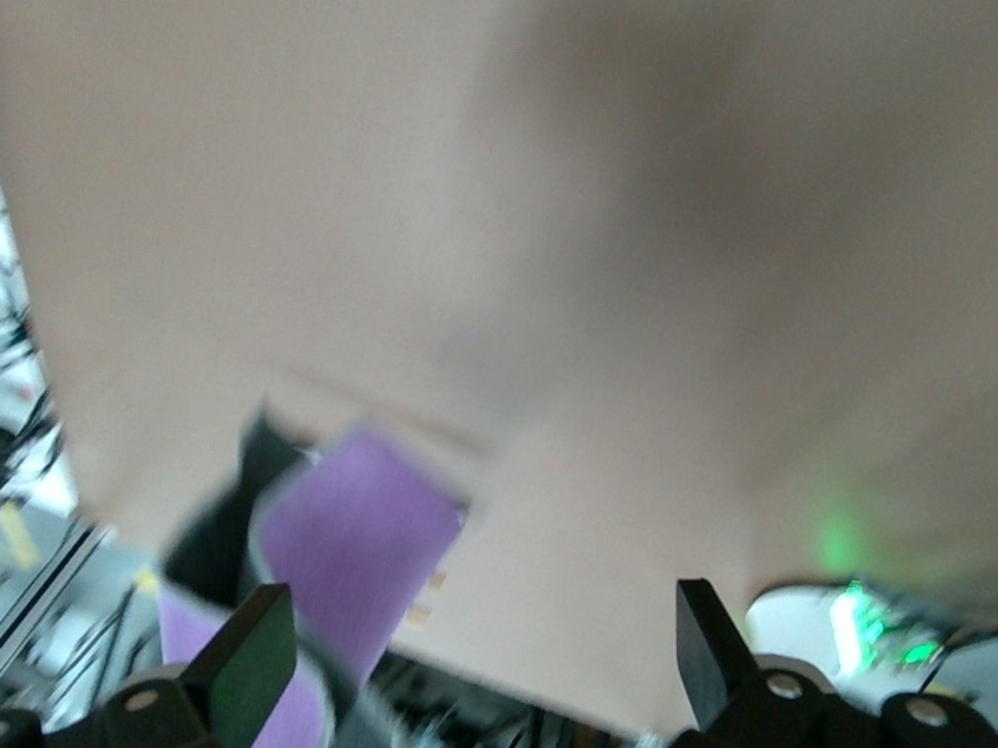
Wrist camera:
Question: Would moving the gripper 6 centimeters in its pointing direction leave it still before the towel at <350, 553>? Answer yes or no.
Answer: Yes

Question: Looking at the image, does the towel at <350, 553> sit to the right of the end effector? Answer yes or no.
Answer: No

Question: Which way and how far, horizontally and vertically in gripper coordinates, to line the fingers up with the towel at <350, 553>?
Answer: 6.4 centimeters left, then 3.9 centimeters down

